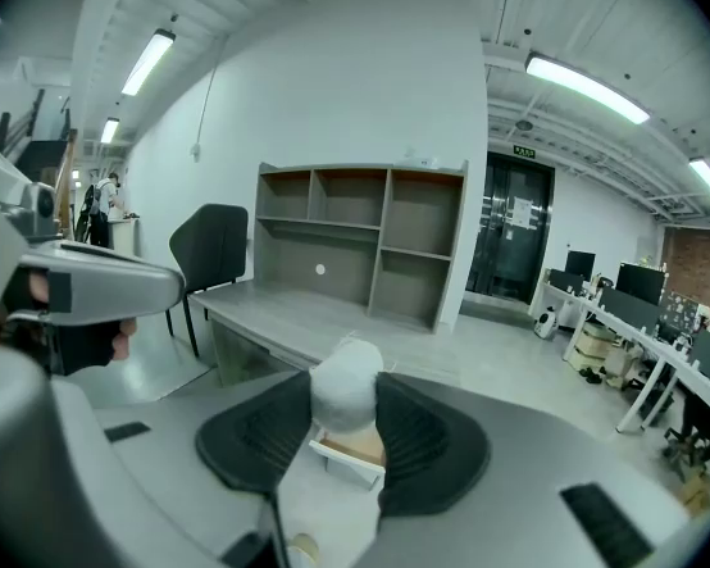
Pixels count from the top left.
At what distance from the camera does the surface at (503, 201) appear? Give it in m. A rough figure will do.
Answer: 2.5 m.
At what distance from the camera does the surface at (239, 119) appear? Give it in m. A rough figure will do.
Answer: 0.9 m.
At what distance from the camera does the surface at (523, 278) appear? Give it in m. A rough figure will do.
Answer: 2.7 m.
